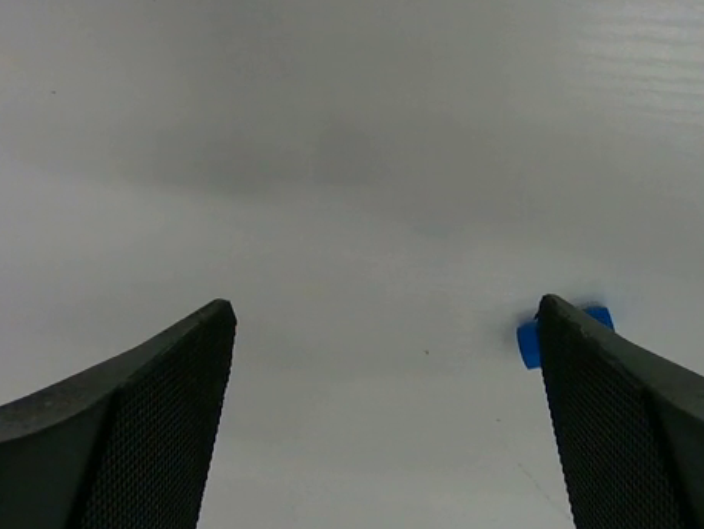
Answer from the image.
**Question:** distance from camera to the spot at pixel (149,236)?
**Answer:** 8.6 inches

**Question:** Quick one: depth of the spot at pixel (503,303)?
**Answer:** 8.1 inches

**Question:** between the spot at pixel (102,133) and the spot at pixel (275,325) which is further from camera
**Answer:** the spot at pixel (275,325)

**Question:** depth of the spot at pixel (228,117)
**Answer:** 7.3 inches

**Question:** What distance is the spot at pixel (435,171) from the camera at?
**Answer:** 7.2 inches

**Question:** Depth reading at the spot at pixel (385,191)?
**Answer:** 7.5 inches

